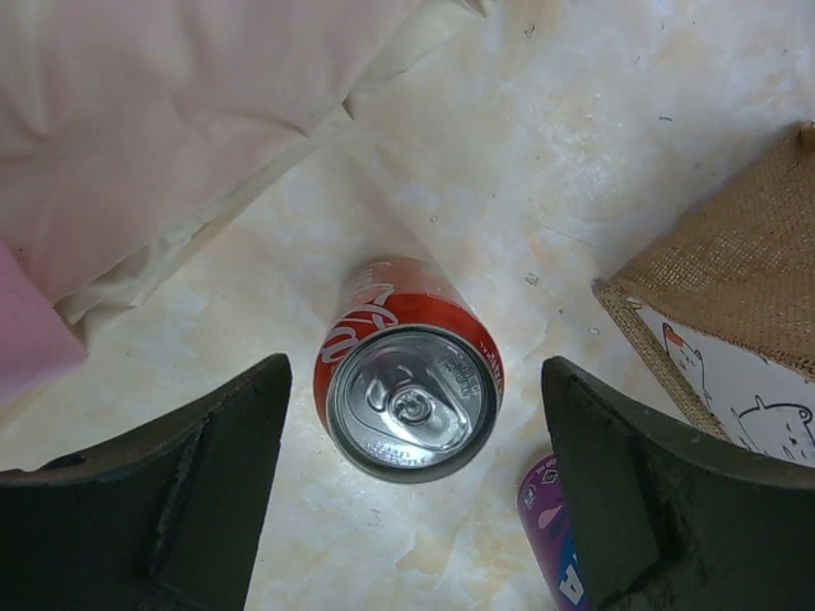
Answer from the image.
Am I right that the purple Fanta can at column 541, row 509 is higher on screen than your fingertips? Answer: No
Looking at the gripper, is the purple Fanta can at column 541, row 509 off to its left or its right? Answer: Right
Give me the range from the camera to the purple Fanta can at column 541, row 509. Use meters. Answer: Approximately 0.258 m
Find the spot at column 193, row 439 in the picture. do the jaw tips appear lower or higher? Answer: Higher
